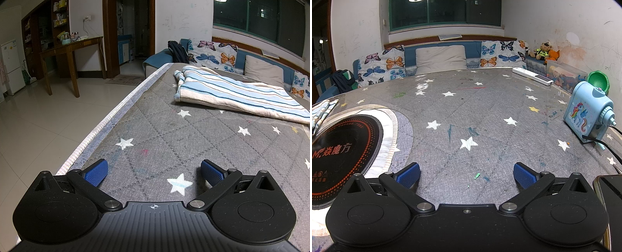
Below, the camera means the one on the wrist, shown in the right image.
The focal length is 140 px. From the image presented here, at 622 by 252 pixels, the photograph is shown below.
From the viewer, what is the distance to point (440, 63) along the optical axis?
1471mm

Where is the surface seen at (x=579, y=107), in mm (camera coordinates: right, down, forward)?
(196, -46, 199)

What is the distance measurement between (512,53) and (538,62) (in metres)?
0.35

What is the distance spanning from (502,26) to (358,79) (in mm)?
2606

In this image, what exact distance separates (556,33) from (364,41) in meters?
2.44

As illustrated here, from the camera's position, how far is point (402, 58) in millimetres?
1339

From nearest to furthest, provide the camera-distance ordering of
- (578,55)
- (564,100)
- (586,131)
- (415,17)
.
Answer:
(586,131) < (564,100) < (578,55) < (415,17)

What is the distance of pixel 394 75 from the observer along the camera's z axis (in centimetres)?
136.5

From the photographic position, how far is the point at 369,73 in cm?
122.5

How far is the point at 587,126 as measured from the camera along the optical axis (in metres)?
0.18

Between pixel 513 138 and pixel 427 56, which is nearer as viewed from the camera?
pixel 513 138

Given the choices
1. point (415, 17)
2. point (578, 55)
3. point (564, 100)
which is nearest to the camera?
point (564, 100)

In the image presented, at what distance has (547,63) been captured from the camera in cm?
125.8

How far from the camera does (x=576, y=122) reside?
0.21 meters

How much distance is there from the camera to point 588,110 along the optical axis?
179 mm

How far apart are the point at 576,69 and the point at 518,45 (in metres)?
0.82

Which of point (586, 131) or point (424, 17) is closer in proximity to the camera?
point (586, 131)

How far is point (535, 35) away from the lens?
1582mm

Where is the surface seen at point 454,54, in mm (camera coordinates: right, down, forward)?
(-170, -915, 1497)

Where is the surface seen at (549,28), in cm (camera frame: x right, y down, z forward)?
(104.4, -137.2, 131.2)

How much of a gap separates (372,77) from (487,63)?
1.35m

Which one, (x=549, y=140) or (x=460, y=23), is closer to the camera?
(x=549, y=140)

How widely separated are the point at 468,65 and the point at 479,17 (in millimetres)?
1379
